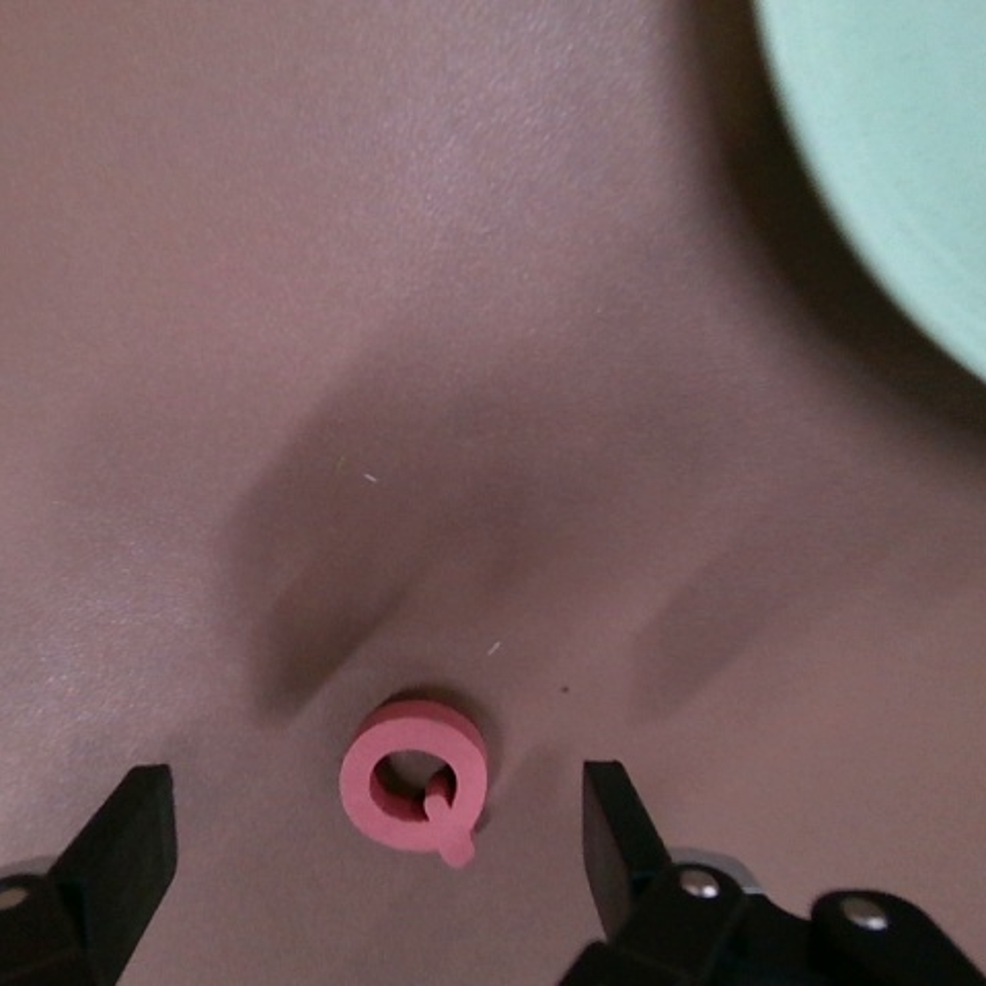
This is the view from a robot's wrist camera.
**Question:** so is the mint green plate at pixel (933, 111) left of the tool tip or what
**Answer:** No.

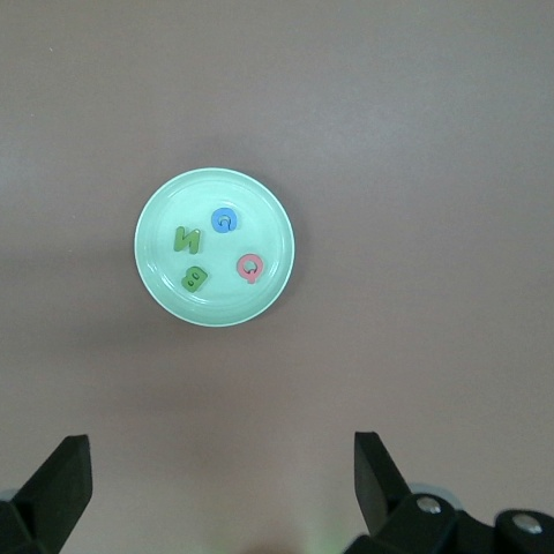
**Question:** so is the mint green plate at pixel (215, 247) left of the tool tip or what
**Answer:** Yes.

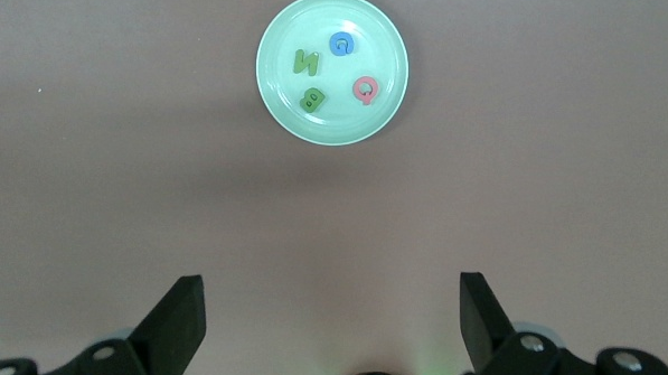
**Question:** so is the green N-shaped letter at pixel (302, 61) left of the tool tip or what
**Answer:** Yes.

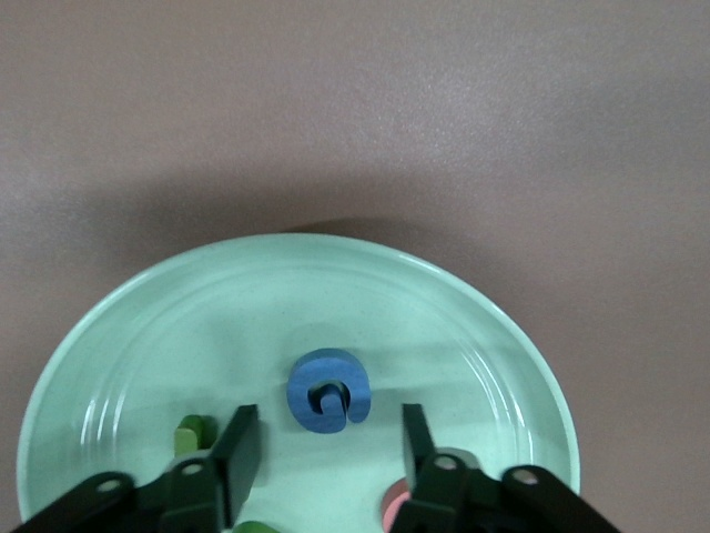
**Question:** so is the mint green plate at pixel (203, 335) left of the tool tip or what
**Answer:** Yes.

